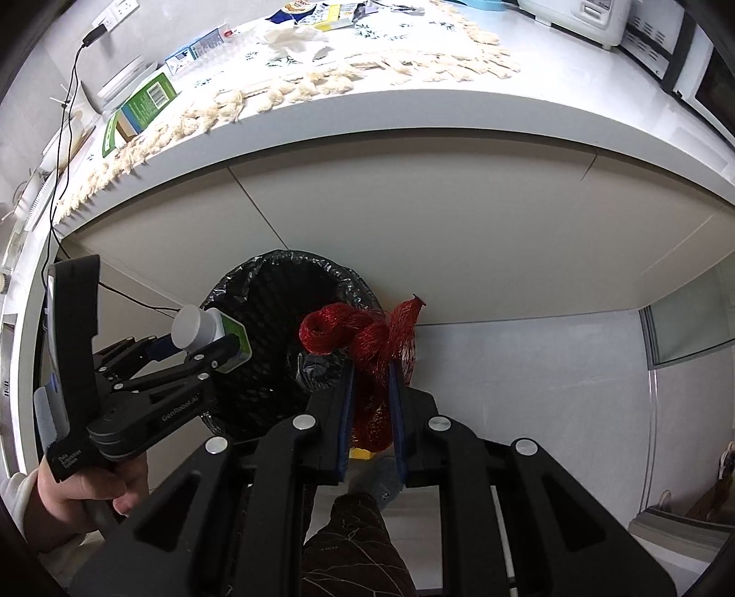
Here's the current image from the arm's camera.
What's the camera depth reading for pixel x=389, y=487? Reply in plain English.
758 millimeters, roughly.
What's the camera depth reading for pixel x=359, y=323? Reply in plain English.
112 millimeters, roughly.
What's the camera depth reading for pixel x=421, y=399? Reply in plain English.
87 millimeters, roughly.
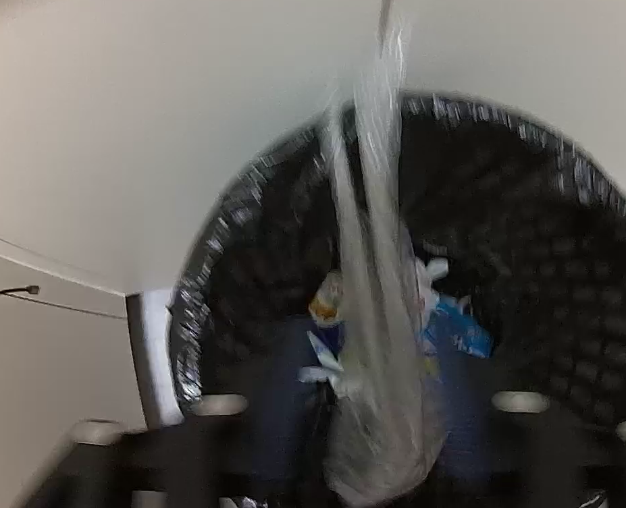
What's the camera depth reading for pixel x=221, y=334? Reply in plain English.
212 millimeters, roughly.
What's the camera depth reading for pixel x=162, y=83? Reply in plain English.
209 millimeters, roughly.
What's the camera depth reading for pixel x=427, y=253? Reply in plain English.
415 millimeters, roughly.
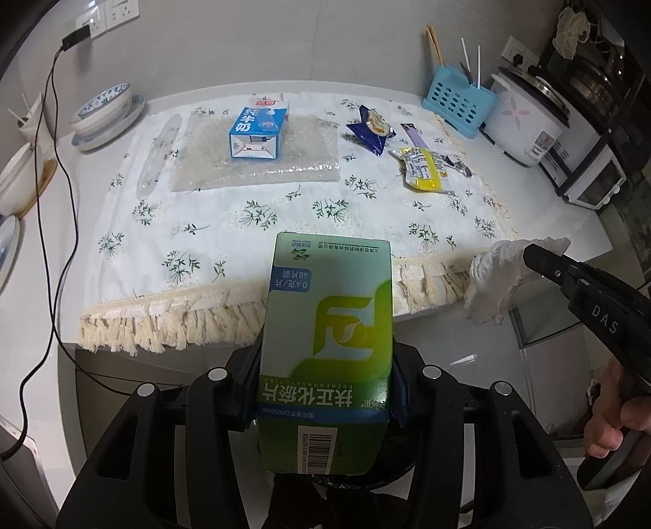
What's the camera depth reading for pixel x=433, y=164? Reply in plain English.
325 millimeters, roughly.
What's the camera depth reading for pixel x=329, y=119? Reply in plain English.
387 millimeters, roughly.
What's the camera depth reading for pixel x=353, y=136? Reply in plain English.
371 millimeters, roughly.
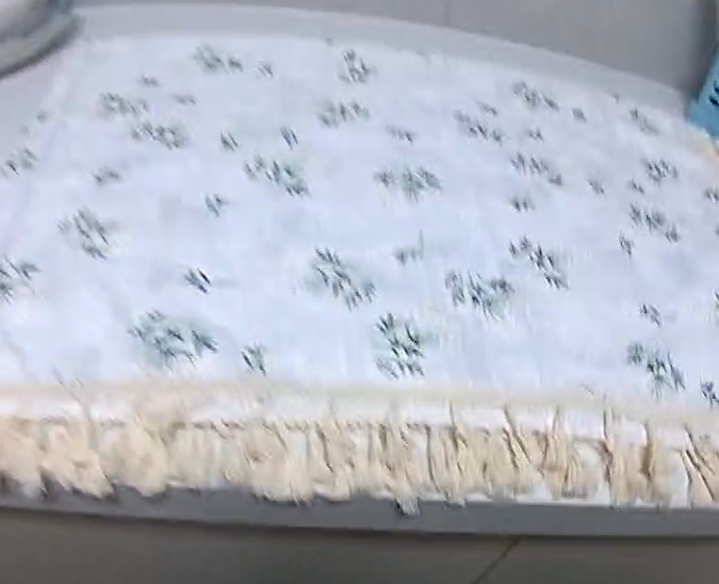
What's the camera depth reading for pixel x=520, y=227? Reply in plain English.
445 millimeters, roughly.
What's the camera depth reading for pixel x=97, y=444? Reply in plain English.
281 millimeters, roughly.
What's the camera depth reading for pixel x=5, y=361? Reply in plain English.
305 millimeters, roughly.
